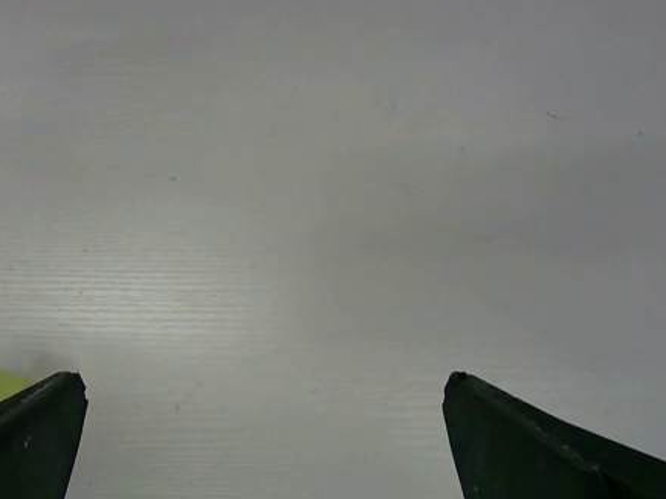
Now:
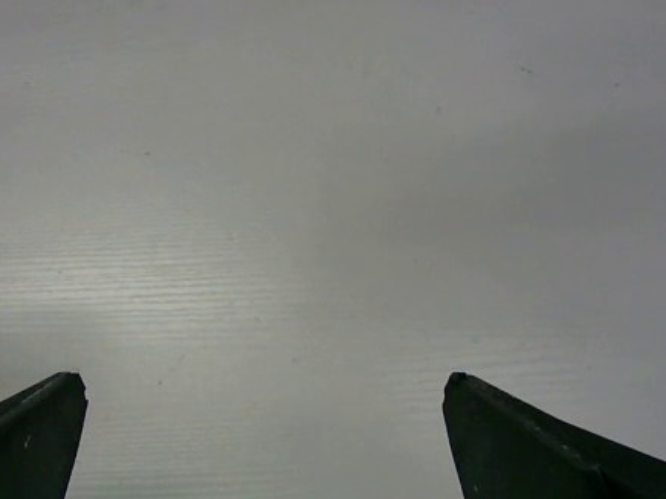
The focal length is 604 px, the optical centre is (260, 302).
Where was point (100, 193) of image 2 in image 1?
[123, 215]
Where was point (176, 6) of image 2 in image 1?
[206, 33]
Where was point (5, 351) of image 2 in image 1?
[22, 369]
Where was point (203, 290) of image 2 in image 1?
[224, 317]
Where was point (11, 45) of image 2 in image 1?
[40, 63]
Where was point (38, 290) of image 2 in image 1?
[58, 309]
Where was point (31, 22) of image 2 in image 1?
[61, 41]
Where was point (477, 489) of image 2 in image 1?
on the gripper
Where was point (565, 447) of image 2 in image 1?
on the gripper
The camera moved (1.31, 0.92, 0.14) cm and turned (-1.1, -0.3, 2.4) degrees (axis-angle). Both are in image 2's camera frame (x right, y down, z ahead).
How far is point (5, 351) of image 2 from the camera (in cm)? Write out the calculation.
Same point in image 1: (22, 369)
Lens distortion: small
Without the rotation = (22, 369) rotated by (1.1, 0.3, -2.4) degrees = (29, 367)
Disparity in x = 29 - 5 = 24 px
Pixels from centre = 29 - 260 = -231 px
Depth = (focal length × move right - pixels from centre × move ahead) / disparity = (604 × 1.31 - (-231) × 0.14) / 24 = (791.24 - (-32.34)) / 24 = 823.58 / 24 = 34.3 cm
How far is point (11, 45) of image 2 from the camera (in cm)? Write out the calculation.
Same point in image 1: (40, 63)
Lens distortion: small
Without the rotation = (40, 63) rotated by (1.1, 0.3, -2.4) degrees = (32, 59)
Disparity in x = 32 - 11 = 21 px
Pixels from centre = 32 - 260 = -228 px
Depth = (focal length × move right - pixels from centre × move ahead) / disparity = (604 × 1.31 - (-228) × 0.14) / 21 = (791.24 - (-31.92)) / 21 = 823.16 / 21 = 39.2 cm
